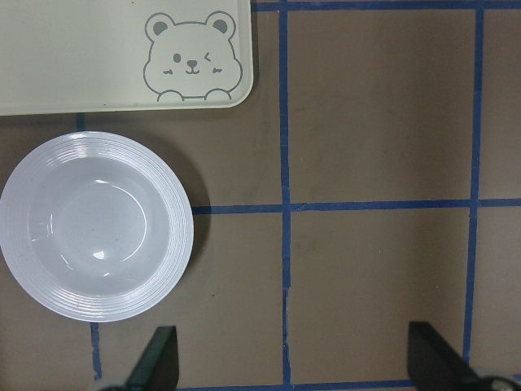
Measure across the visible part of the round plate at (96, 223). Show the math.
Real size ≈ 22.2 cm
Edge pixels: (96, 132), (96, 321)
Size in pixels = 321 − 132 = 189 px
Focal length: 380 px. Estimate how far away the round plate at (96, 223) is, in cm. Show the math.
Distance = focal length × real size / size in pixels = 380 × 22.2 / 189 = 44.6 cm
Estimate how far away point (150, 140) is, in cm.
45.2
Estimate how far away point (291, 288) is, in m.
0.48
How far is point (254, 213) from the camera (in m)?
0.47
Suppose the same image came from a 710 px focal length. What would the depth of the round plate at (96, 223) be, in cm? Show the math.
Distance = focal length × real size / size in pixels = 710 × 22.2 / 189 = 83.4 cm
